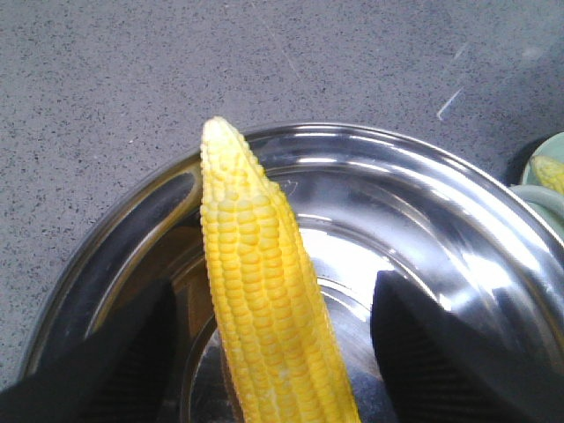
Q: Relative to the gripper, where exactly is the bright yellow cob seen at (285, 360): left/right, above/below, ahead/behind (centimetres)?
A: right 0.4 cm / down 3.8 cm / forward 1.9 cm
